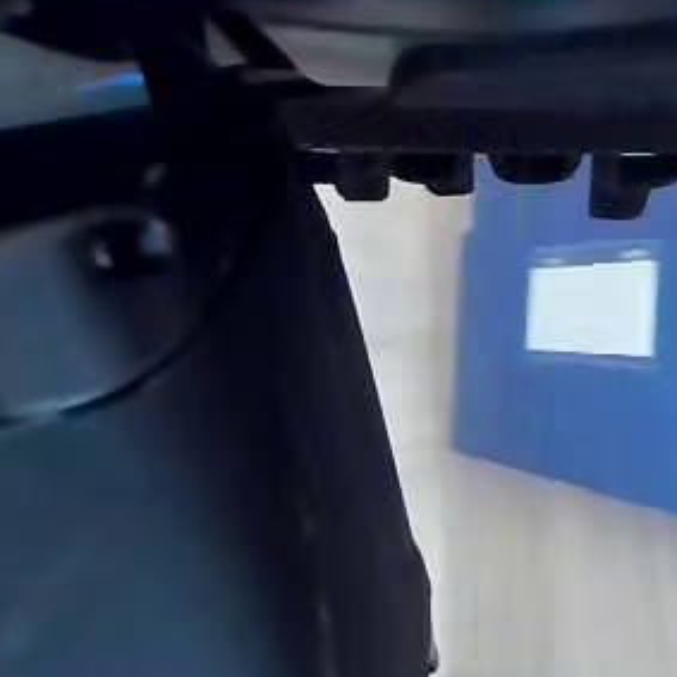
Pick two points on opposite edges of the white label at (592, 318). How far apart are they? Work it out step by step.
Physical size ≈ 4.0 cm
Opposite edges: (592, 264), (592, 355)
Size in pixels = 355 − 264 = 91 px
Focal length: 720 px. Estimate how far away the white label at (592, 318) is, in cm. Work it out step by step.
Depth = focal length × physical size ÷ size in pixels = 720 × 4.0 ÷ 91 = 31.6 cm
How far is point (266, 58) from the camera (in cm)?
5.5
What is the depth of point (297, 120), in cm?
6.8
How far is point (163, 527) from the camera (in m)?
0.046
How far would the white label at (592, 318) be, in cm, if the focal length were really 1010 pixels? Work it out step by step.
Depth = focal length × physical size ÷ size in pixels = 1010 × 4.0 ÷ 91 = 44.4 cm
